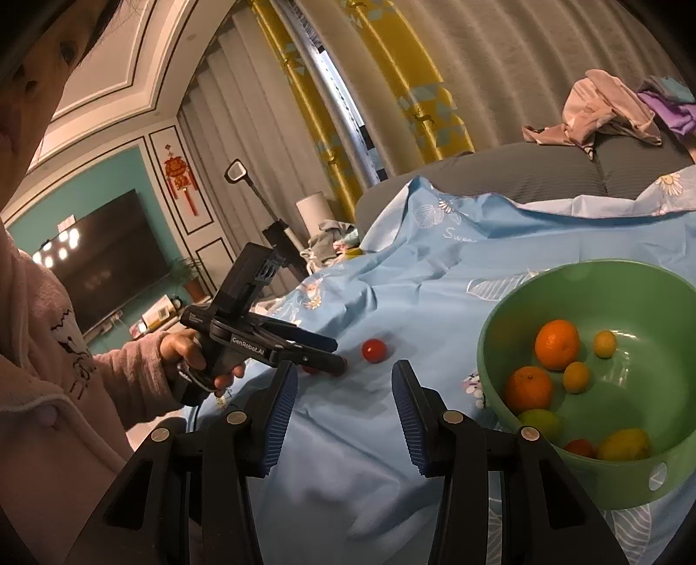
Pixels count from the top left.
Checking: how far is the surface at (145, 282) from the surface at (170, 255)?
A: 6.3 inches
B: 14.4 inches
C: 9.5 inches
-> B
Nearer to camera: the surface at (510, 243), or the surface at (234, 288)?
A: the surface at (510, 243)
B: the surface at (234, 288)
-> B
So how far away from us is the surface at (230, 378) in this picture?
A: 18.0 inches
B: 10.8 inches
-> B
What's the depth of the surface at (145, 282) in this frame?
A: 43.8 inches
B: 25.5 inches
C: 129.4 inches
D: 75.3 inches
-> D
